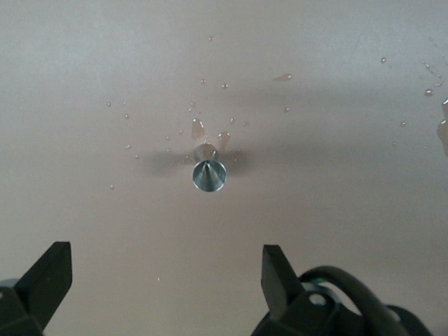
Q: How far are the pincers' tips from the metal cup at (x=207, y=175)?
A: 30.1 centimetres.
